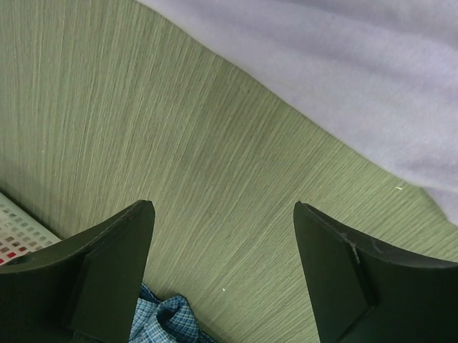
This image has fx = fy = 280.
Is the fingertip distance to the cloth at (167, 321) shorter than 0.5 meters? yes
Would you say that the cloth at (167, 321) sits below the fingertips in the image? yes
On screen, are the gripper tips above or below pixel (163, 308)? above
